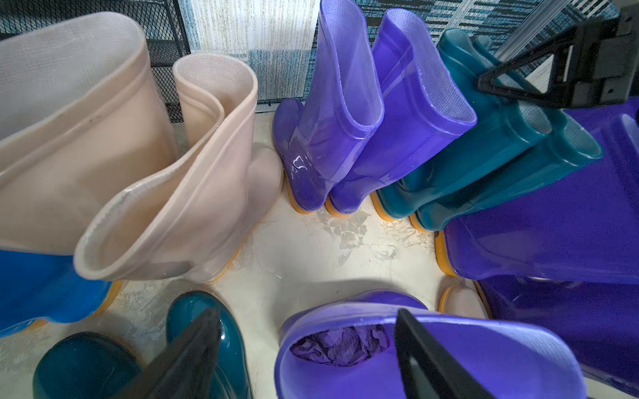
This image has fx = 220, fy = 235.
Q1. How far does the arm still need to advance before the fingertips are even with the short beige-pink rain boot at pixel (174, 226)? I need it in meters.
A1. About 0.046 meters.

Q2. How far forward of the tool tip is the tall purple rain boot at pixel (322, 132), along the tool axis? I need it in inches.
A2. Something like 6.8 inches.

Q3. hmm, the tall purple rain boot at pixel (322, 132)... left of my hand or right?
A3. It's right for the tall purple rain boot at pixel (322, 132).

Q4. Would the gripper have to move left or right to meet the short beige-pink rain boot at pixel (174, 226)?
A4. Left!

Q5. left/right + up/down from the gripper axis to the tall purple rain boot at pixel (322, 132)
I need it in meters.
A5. The alignment correction needed for the tall purple rain boot at pixel (322, 132) in the gripper's own frame is 0.014 meters to the right and 0.036 meters up.

